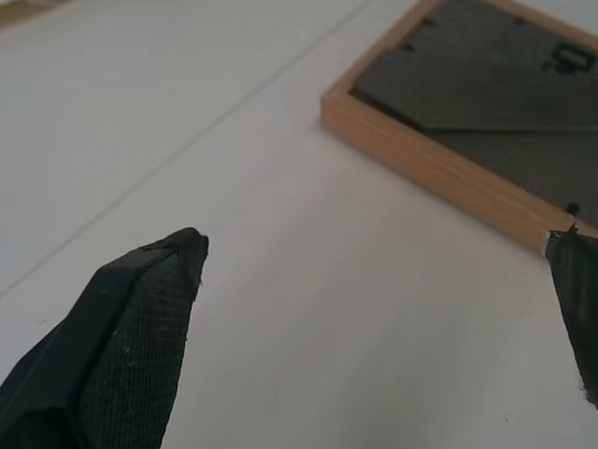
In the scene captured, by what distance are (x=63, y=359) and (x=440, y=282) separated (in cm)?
16.6

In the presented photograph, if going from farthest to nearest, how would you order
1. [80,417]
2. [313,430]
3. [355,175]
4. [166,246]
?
1. [355,175]
2. [313,430]
3. [166,246]
4. [80,417]

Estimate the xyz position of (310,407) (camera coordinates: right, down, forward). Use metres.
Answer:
(0.004, 0.064, 0.181)

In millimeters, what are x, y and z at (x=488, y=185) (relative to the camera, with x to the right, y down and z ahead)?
(79, -16, 206)

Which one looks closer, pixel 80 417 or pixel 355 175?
pixel 80 417

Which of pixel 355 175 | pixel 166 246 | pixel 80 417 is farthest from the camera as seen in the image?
pixel 355 175

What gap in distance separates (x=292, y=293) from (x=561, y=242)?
4.91 inches

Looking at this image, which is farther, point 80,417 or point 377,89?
point 377,89

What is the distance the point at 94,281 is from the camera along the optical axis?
0.252ft

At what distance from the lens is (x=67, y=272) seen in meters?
0.217

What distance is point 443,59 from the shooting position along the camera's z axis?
24.5cm

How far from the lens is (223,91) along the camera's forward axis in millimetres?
261

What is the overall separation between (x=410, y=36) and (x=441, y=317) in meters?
0.144

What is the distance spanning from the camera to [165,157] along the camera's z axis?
243mm

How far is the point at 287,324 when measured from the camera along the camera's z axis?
0.648 ft

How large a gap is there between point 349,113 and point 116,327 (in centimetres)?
18.1

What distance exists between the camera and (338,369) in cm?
18.9

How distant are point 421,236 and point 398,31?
0.363 ft

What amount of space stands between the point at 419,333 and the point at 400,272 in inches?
1.05

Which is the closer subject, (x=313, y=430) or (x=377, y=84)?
(x=313, y=430)

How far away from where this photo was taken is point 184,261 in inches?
3.68

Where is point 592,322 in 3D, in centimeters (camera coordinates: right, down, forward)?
(4.8, 1.6, 8.1)

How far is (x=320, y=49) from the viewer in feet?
0.891
